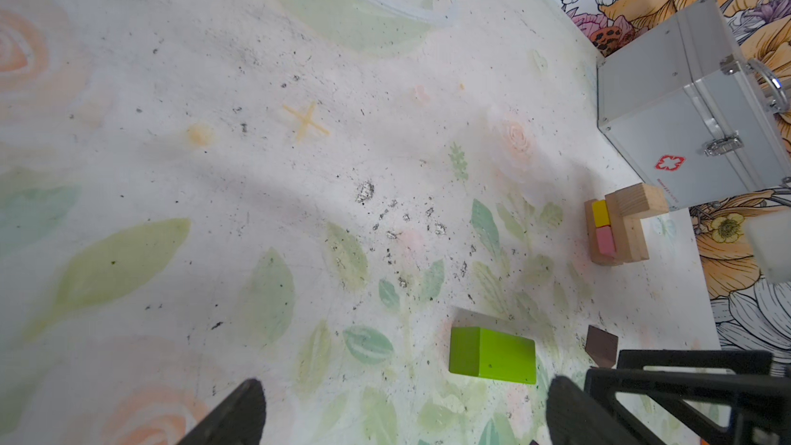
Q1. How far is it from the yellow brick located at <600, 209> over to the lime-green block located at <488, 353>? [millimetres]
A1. about 261 mm

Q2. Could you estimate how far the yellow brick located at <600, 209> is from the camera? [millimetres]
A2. about 388 mm

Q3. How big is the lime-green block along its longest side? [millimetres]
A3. about 66 mm

